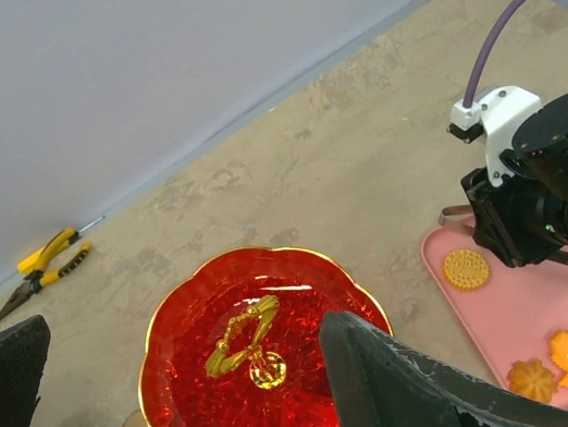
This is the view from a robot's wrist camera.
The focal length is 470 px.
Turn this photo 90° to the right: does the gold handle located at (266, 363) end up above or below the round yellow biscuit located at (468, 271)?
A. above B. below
A

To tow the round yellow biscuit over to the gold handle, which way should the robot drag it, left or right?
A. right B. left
B

